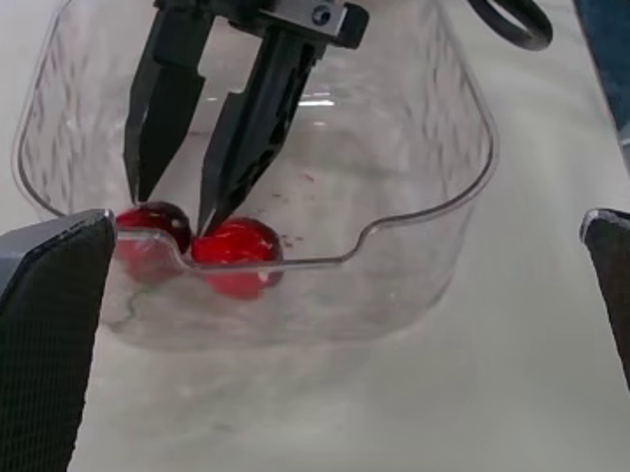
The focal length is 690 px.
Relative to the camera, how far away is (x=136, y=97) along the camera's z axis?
0.239m

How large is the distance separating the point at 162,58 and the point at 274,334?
0.341 ft

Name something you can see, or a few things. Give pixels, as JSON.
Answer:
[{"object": "clear bowl", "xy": [471, 109]}]

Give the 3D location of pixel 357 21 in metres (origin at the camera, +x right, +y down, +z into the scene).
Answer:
(0.012, -0.062, 0.196)

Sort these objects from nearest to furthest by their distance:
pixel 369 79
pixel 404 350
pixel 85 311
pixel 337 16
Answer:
pixel 85 311 < pixel 337 16 < pixel 404 350 < pixel 369 79

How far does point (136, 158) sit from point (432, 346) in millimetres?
126

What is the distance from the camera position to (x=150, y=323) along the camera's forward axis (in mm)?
241

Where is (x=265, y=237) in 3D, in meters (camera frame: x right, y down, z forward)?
(-0.017, 0.000, 0.244)

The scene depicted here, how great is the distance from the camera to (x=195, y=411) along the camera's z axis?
0.754ft

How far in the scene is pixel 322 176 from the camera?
30.1 cm

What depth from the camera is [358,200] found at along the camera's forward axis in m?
0.292

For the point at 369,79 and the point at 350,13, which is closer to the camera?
the point at 350,13

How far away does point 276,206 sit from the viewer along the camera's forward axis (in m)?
0.287

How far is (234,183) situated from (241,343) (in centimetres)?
5.7

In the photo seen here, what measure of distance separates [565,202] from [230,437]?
0.174 m

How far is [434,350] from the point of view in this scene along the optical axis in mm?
250

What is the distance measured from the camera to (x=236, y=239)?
239 mm

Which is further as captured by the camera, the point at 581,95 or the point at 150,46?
the point at 581,95
